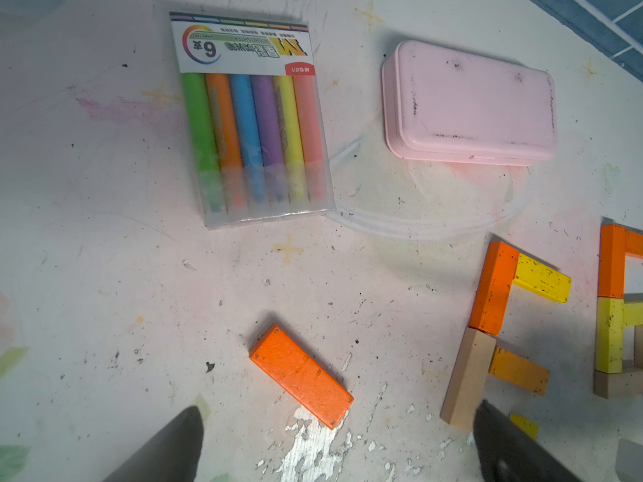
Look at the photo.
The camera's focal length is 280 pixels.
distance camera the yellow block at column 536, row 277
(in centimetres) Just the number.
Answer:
30.3
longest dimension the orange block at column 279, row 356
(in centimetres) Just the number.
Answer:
9.0
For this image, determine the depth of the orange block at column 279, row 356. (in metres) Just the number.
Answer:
0.206
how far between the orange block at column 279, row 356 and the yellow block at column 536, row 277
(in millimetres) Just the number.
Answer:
283
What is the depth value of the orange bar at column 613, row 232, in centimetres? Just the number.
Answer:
35.6
